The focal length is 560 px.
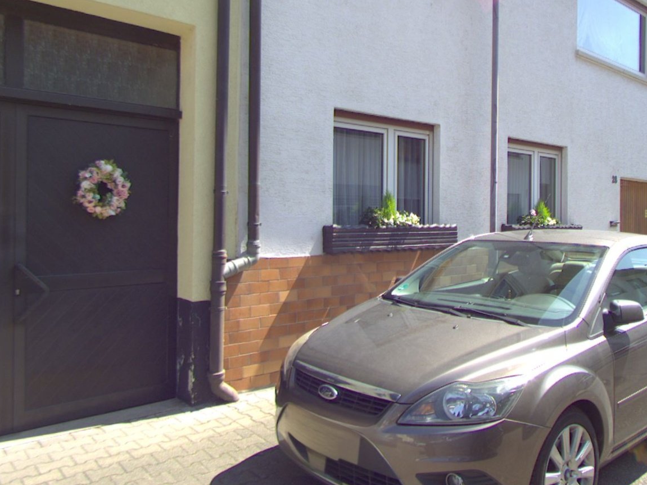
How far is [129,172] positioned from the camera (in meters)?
4.38

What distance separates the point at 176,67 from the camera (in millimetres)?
4801

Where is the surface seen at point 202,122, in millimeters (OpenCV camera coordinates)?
(-986, -947, 4579)

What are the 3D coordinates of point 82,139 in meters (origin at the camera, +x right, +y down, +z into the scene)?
(-1.82, -0.75, 4.28)

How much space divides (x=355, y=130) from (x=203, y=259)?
2359mm

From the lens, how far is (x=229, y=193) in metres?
4.77

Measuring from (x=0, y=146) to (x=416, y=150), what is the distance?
439cm

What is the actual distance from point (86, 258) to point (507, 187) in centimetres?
574

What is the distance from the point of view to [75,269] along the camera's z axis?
14.0 ft

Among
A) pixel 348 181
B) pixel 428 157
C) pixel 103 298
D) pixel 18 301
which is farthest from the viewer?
pixel 428 157

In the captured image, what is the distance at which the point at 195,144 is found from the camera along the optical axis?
14.9ft

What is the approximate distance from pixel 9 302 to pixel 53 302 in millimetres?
288

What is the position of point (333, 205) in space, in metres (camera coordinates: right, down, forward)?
(0.10, -0.36, 5.59)

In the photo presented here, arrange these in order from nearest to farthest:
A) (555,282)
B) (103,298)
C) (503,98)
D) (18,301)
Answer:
1. (18,301)
2. (103,298)
3. (555,282)
4. (503,98)

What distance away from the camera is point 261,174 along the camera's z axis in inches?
188

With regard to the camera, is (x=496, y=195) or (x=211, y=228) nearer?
(x=211, y=228)

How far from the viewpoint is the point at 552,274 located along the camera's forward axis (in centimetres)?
518

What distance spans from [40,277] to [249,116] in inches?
79.3

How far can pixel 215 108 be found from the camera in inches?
182

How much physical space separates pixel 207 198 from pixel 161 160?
1.59 feet

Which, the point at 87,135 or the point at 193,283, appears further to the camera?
the point at 193,283

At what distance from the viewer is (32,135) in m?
4.07

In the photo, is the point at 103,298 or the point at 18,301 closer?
the point at 18,301
